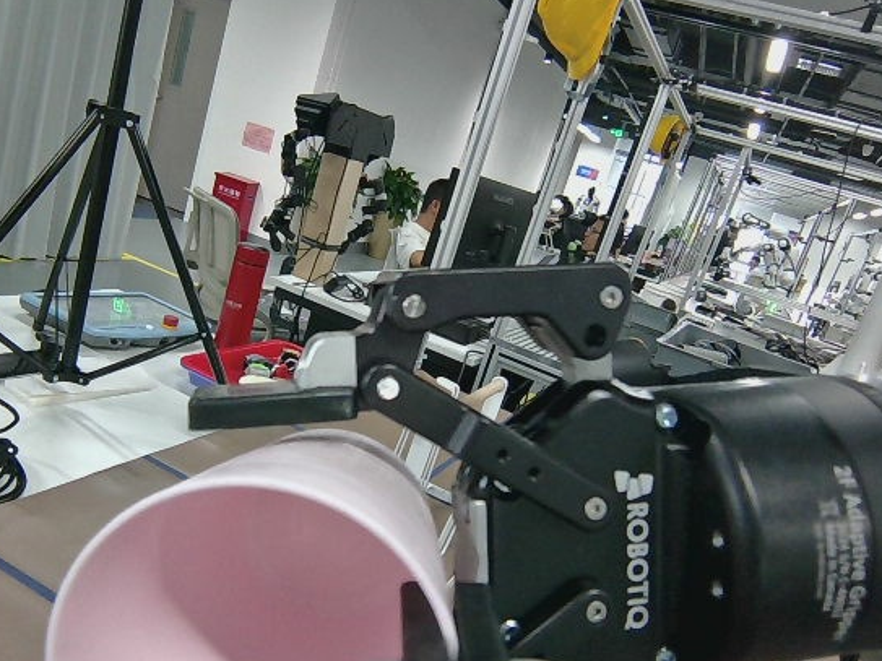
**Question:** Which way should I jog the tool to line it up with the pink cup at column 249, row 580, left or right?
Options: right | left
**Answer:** left

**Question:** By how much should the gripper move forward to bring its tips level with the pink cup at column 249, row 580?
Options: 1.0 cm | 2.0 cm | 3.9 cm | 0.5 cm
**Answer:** 3.9 cm

